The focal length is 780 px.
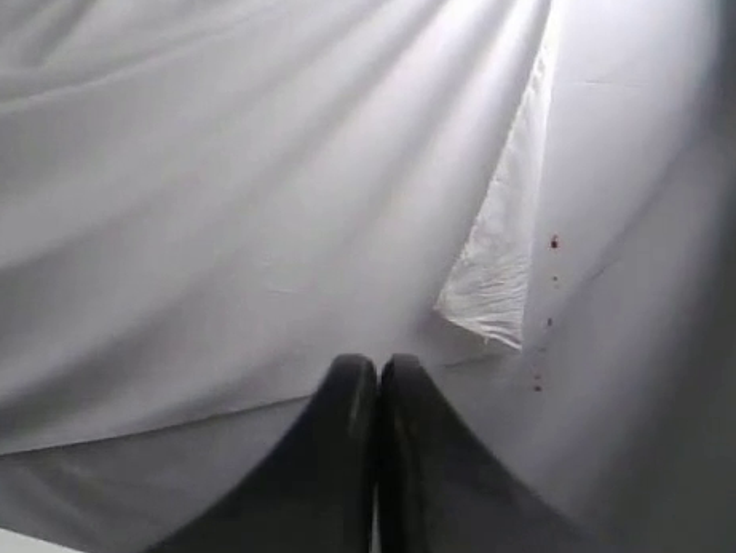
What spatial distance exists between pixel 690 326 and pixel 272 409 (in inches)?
28.97

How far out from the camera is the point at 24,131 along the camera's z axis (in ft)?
4.582

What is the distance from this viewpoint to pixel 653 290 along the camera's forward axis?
1.313 meters

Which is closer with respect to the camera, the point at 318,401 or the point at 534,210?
the point at 318,401

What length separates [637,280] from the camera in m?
1.316

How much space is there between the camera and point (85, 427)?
1.487m

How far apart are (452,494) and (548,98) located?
50.37 inches

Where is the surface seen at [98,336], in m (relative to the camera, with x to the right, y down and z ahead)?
(-0.492, 0.108, 1.448)

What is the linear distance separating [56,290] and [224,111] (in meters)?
0.452

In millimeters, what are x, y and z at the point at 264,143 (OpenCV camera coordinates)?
(-181, -233, 1361)

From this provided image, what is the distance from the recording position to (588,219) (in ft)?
4.303

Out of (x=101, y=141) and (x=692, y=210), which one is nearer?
(x=692, y=210)

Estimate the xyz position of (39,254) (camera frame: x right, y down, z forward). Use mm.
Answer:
(-596, -40, 1435)

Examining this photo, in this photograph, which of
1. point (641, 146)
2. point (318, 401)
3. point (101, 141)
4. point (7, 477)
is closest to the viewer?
point (318, 401)

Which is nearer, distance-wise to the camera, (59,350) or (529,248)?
(529,248)

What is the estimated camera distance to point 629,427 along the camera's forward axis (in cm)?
134.2

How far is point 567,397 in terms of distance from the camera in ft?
4.449

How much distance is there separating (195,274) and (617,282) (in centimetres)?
73.3

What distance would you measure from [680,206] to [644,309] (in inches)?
7.03

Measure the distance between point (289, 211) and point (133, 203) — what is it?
0.284m

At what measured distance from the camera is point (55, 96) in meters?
1.382

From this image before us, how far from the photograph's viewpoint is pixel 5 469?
153.7 cm

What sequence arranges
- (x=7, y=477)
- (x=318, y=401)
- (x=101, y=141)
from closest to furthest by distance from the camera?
(x=318, y=401)
(x=101, y=141)
(x=7, y=477)
